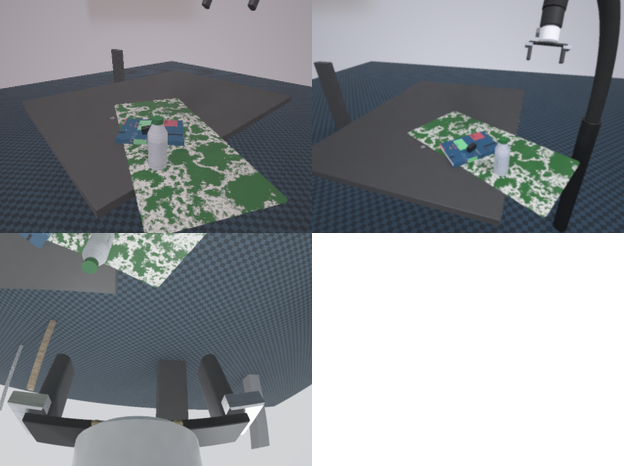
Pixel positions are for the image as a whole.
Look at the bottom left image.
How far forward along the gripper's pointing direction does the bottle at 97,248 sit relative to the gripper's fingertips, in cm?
about 29 cm

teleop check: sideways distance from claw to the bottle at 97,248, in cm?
7 cm to the left

